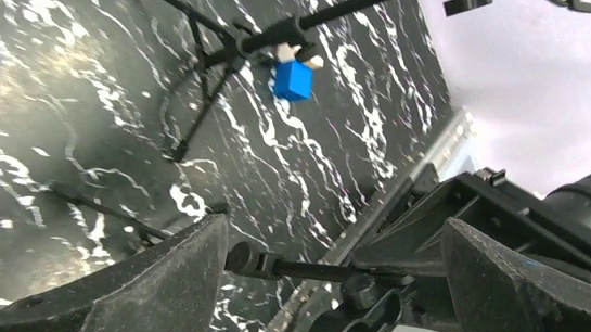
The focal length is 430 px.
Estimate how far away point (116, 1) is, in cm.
38.1
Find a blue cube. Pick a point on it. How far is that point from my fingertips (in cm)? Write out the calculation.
Where the fingertips would meet: at (333, 228), depth ≈ 14.9 cm
Blue cube: at (293, 80), depth ≈ 49.6 cm
Ahead = object depth - fingertip depth = 49.6 - 14.9 = 34.7 cm
Right of the fingertips ≈ -5.1 cm
Down from the fingertips ≈ -12.9 cm
Straight-line distance = sqrt(ahead^2 + right^2 + down^2) = sqrt(34.7^2 + (-5.1)^2 + (-12.9)^2) = 37.4 cm
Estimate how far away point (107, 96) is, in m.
0.374
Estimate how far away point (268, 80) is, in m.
0.508
